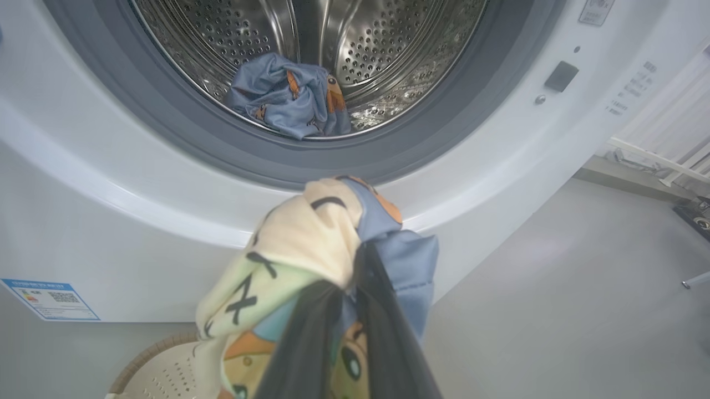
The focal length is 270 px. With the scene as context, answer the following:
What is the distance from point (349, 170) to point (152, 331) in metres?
0.403

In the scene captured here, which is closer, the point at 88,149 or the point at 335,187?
the point at 335,187

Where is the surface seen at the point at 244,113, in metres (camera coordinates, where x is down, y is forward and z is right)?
(-0.112, 0.301, -0.124)

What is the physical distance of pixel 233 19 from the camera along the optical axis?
1.492ft

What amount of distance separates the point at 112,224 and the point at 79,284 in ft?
0.422

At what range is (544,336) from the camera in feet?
2.056

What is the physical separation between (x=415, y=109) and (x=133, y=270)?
1.177 feet

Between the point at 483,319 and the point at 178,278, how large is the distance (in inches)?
23.79

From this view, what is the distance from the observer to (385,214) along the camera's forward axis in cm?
9.8

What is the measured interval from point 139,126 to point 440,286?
438mm

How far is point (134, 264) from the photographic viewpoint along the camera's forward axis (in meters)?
0.280

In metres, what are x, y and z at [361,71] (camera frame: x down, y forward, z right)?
(-0.287, 0.545, 0.013)

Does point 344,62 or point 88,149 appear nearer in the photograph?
point 88,149

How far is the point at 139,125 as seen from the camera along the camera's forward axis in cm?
19.8

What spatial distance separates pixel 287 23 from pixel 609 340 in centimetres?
106.2

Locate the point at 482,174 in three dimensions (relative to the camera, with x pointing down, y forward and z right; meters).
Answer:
(-0.041, 0.292, 0.138)

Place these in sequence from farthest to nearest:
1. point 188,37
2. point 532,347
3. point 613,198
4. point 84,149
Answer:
point 613,198, point 532,347, point 188,37, point 84,149

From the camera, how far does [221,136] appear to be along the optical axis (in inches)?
8.83

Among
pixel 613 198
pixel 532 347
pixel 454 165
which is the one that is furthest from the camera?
pixel 613 198

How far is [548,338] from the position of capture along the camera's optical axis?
62.5 cm

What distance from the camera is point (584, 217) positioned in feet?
3.790

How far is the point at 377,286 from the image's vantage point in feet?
0.246

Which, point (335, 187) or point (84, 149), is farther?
point (84, 149)
